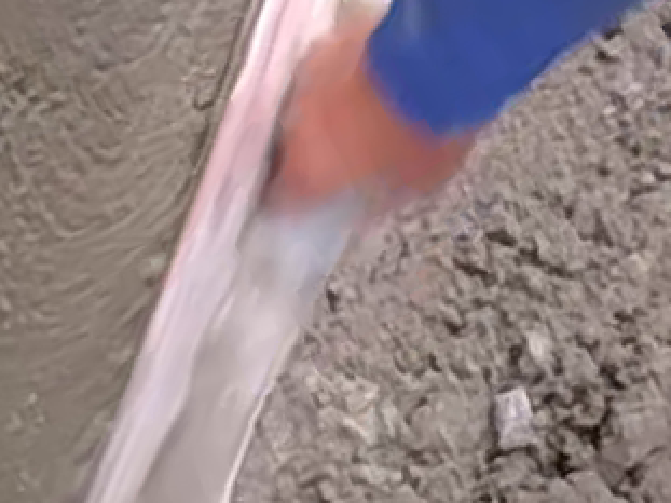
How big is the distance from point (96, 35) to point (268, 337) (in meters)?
0.221

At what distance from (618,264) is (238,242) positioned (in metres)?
0.334

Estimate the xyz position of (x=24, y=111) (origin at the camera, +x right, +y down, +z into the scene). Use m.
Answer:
(-0.087, -0.039, 0.359)

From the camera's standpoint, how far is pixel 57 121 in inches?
15.20

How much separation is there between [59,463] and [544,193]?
49.5 centimetres

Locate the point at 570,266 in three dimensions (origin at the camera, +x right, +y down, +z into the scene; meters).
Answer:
(0.151, 0.010, 0.825)

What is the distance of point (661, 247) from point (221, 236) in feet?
1.212

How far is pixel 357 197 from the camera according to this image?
58.1 centimetres

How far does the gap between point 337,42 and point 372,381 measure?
0.265m

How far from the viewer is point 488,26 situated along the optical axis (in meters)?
0.463

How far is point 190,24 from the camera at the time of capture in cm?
47.8

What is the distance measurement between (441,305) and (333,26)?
28.0cm

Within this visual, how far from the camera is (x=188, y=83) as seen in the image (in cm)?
49.8

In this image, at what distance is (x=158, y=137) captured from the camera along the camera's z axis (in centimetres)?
48.3

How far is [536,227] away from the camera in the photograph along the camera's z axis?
863mm

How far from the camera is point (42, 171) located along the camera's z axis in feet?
1.258

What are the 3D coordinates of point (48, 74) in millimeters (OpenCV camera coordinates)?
(-82, -51, 369)

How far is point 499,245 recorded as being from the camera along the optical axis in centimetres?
85.9
